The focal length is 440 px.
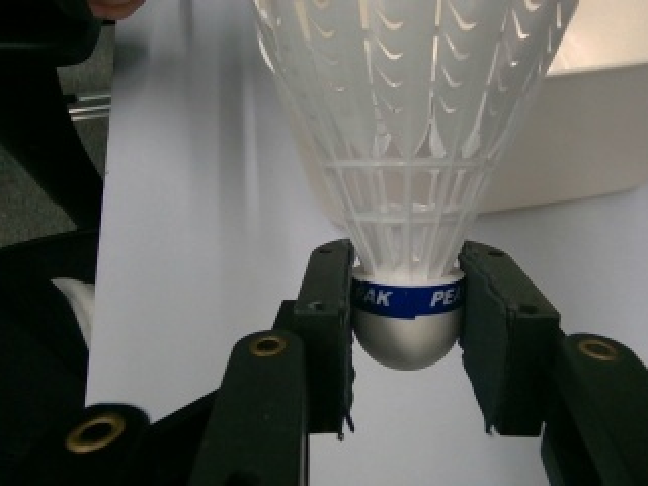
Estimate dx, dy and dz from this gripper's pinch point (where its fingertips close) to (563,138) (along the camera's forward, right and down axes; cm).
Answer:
(10.4, 10.5, -6.0)

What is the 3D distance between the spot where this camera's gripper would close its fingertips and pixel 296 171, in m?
0.237

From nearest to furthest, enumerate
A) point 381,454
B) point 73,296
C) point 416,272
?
1. point 416,272
2. point 381,454
3. point 73,296

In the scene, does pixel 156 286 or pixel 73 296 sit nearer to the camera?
pixel 156 286

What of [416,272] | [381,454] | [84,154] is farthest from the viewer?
[84,154]

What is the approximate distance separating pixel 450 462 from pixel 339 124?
241mm

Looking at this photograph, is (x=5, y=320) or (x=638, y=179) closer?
(x=638, y=179)

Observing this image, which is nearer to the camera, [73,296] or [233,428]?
[233,428]

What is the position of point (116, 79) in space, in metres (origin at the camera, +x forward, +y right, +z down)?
(0.389, -0.175, -0.139)

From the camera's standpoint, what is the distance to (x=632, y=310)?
268mm

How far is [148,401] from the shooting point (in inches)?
11.08

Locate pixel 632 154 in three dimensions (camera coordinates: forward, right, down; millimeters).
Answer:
(242, 181, -52)

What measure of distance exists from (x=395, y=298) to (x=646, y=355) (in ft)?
0.869

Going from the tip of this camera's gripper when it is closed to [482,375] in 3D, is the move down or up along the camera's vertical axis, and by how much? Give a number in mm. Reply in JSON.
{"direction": "down", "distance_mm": 18}

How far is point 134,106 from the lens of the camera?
37.6 centimetres

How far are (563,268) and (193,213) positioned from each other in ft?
0.867

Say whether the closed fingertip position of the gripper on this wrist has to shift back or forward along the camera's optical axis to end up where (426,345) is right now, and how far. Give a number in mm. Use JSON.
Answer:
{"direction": "back", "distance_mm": 29}

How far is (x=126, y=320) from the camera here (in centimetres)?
30.5

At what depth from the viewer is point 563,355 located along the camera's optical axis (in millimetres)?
64

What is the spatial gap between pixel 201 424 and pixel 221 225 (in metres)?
0.268

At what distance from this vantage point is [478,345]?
0.266ft

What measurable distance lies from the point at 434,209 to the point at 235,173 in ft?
0.946

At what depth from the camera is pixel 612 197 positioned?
0.986 feet

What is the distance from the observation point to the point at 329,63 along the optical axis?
6.1 cm

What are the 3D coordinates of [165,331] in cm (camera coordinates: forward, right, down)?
(29.9, -10.4, 5.8)

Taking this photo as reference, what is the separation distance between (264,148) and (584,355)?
31.1 cm

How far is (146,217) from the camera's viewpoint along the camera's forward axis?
0.334 metres
